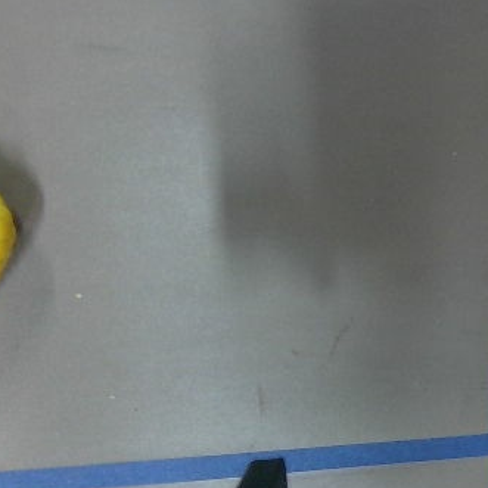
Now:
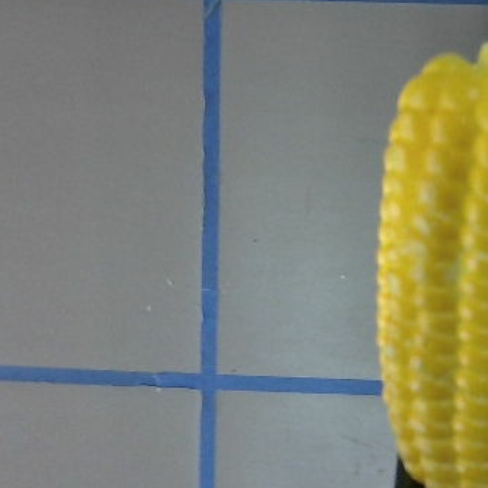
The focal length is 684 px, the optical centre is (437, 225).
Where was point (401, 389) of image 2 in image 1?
moved
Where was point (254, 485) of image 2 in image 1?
out of view
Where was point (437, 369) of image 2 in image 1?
moved
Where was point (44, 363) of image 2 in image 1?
out of view
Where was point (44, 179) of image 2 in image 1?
out of view
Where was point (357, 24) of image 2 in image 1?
out of view
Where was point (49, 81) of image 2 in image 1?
out of view
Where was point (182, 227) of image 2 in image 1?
out of view
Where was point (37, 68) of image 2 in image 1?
out of view
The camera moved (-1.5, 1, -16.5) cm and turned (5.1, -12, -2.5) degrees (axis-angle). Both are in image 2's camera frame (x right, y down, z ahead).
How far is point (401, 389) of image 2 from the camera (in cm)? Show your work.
Match in image 1: it moved, so can't triangulate
Estimated depth ≈ 12.2 cm
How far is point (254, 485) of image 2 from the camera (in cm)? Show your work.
Match in image 1: out of view, so can't triangulate
Estimated depth ≈ 44.0 cm
